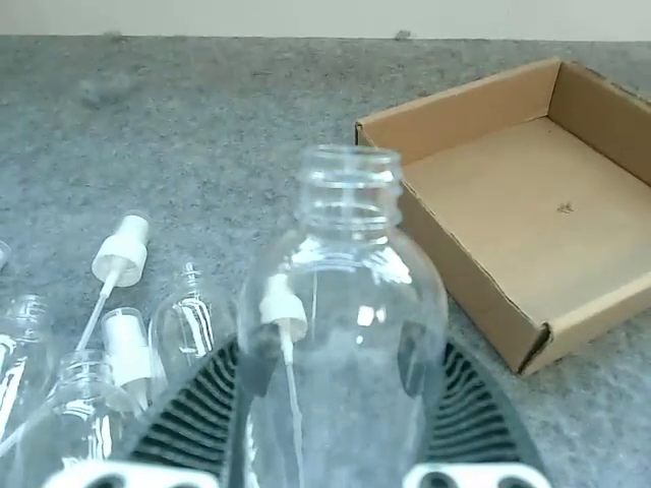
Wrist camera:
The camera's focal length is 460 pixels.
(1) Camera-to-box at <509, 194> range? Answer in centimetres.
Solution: approx. 27.1 centimetres
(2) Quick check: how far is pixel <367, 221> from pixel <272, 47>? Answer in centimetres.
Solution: approx. 32.8 centimetres
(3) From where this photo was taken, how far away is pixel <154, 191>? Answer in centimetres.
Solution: approx. 28.5 centimetres
